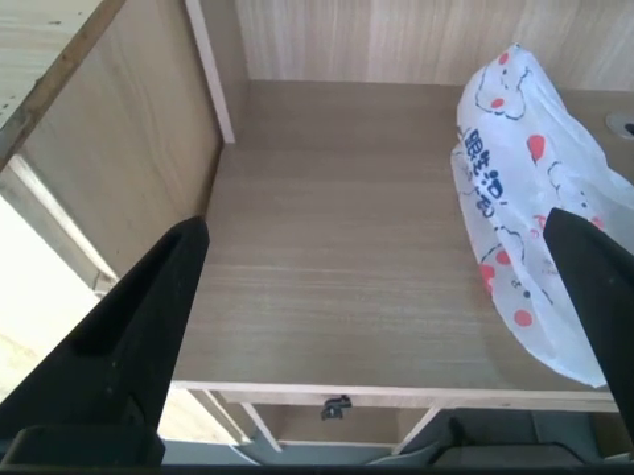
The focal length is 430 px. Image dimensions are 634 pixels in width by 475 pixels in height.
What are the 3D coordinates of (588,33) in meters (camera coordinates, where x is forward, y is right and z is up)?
(0.599, 0.376, 0.283)

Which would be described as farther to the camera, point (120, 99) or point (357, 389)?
point (357, 389)

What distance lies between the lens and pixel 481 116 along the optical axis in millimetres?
480

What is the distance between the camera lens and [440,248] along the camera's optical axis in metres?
0.51

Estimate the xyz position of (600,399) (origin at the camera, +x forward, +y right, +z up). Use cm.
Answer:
(43.6, 28.9, -16.6)

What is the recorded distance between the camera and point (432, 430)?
3.428 feet

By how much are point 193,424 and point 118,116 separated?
623 mm

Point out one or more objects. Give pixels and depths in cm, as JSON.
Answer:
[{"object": "bag", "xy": [532, 223], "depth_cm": 41.3}]

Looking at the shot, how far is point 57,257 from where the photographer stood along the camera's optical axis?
32.4 centimetres

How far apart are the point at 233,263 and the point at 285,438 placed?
59.9 cm

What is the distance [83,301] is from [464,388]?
0.36 metres

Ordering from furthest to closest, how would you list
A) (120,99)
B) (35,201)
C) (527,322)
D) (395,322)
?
(395,322) → (527,322) → (120,99) → (35,201)

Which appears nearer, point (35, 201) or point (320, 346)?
point (35, 201)

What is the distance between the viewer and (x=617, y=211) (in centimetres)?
49.9

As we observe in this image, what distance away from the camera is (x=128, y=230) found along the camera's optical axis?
1.309 feet

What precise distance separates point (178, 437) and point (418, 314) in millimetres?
722

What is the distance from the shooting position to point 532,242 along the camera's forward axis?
413mm

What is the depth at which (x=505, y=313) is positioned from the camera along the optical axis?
1.386ft
